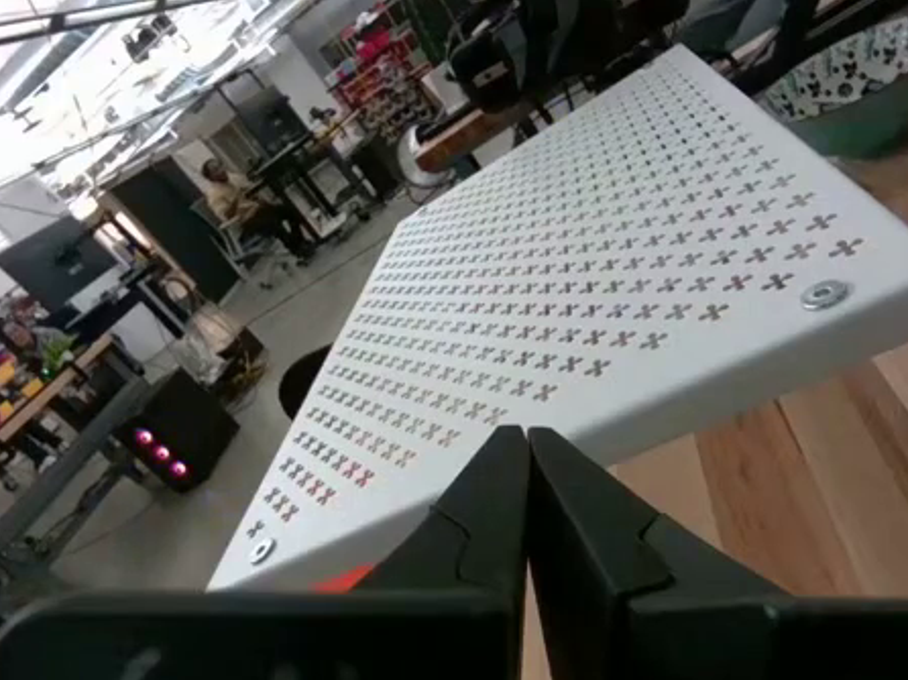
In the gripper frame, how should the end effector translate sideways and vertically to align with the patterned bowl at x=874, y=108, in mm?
Right 228 millimetres, then up 57 millimetres.

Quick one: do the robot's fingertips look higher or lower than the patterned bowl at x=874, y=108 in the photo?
Lower.

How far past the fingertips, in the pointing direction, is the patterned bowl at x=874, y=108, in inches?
12.7 inches.

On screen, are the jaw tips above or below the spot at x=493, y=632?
Above.

